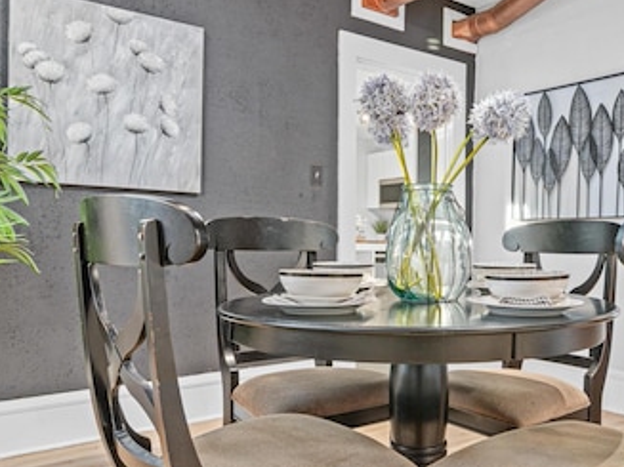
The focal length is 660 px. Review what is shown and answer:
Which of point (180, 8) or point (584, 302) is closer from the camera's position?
point (584, 302)

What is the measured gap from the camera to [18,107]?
3082 millimetres

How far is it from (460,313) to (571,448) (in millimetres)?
363

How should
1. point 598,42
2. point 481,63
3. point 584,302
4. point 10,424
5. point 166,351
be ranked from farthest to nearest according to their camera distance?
point 481,63, point 598,42, point 10,424, point 584,302, point 166,351

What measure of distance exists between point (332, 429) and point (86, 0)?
254cm

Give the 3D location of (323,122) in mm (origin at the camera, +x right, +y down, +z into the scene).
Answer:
(81, -638, 3922)

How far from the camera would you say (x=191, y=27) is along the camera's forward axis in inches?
138

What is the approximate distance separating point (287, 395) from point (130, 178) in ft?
5.76

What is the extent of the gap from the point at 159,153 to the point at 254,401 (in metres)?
1.74

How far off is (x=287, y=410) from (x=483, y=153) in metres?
3.11

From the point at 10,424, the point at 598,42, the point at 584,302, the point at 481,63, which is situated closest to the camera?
the point at 584,302

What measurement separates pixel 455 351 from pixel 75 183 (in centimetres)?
243

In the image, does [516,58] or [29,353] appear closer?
[29,353]

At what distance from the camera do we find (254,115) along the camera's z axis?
3718 millimetres

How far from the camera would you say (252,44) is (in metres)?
3.72

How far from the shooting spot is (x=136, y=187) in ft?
11.0

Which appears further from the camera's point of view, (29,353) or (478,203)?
(478,203)

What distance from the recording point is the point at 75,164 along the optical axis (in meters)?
3.20

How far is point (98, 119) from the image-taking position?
3.26 metres

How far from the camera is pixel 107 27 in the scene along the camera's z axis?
328cm

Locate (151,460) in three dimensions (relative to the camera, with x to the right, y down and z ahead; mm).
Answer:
(-286, 416, 1260)

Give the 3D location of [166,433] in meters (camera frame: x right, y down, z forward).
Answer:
(-0.23, 0.32, 1.11)

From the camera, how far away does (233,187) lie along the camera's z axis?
3.65 m
